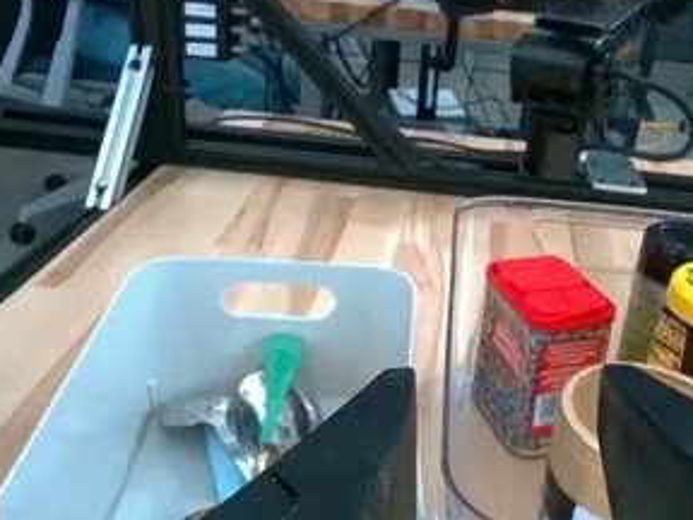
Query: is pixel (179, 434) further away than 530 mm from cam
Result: no
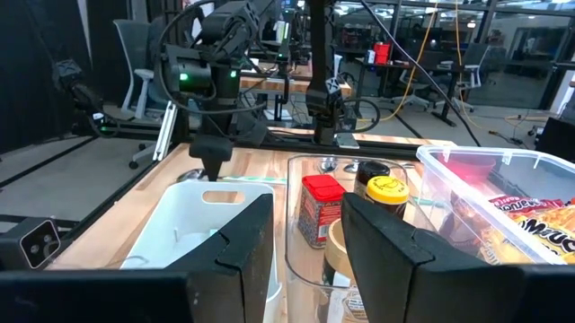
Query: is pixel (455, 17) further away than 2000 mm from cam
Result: yes
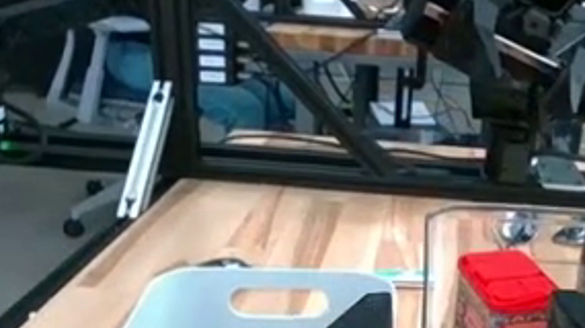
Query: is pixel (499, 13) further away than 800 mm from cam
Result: no
